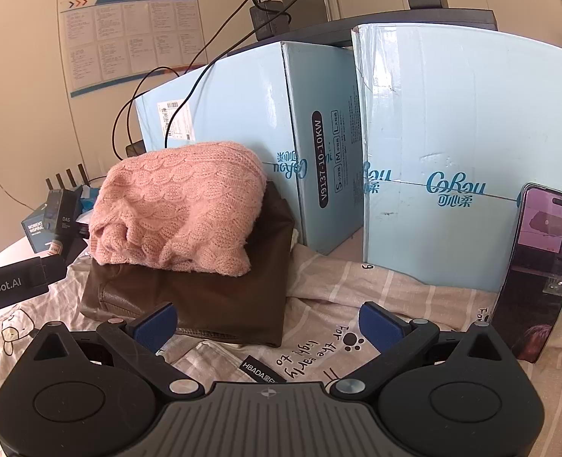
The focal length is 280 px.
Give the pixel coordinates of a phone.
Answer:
(533, 269)

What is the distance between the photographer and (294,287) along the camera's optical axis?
0.936 ft

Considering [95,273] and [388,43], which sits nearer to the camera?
[388,43]

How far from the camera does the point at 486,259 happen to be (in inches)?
8.36

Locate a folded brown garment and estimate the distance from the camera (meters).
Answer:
(200, 299), 0.251 meters

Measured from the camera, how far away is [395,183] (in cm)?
23.5

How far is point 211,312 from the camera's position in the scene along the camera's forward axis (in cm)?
24.2

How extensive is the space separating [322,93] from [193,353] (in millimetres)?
310

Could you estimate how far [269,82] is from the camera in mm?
274

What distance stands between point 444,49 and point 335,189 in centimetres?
22.7

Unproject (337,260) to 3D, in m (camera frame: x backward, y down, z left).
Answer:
(-0.309, 0.035, -0.063)

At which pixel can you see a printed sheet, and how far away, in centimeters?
[314,348], 24.1 centimeters

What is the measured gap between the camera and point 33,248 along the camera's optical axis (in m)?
0.510

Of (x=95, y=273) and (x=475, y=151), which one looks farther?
(x=95, y=273)

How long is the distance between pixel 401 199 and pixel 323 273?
4.41 inches

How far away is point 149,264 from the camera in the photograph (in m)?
0.271

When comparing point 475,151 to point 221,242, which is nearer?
point 475,151

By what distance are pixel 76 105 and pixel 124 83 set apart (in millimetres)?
389

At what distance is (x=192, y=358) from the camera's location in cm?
23.9

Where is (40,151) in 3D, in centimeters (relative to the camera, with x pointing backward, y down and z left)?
(-125.4, -50.7, 150.5)

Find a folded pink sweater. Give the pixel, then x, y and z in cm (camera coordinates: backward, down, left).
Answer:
[181, 208], at (-29.6, -2.2, 10.9)
